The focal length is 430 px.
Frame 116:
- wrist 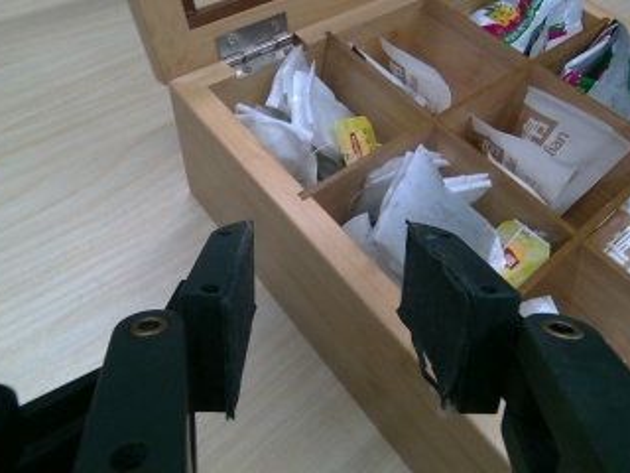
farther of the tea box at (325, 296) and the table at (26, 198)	the table
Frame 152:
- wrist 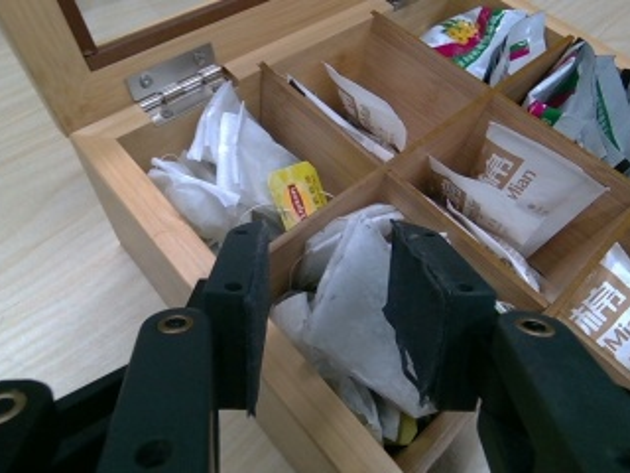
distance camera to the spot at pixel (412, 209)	6.1 inches
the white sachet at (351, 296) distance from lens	4.1 inches
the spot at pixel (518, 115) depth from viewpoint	7.0 inches
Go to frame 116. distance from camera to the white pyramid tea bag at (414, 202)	5.5 inches
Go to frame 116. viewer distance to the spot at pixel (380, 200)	6.7 inches
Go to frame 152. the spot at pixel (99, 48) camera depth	5.7 inches
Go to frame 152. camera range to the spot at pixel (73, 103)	5.7 inches
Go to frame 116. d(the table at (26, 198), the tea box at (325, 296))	7.2 inches
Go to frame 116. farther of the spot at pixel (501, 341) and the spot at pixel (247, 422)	the spot at pixel (247, 422)
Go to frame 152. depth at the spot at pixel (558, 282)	6.5 inches
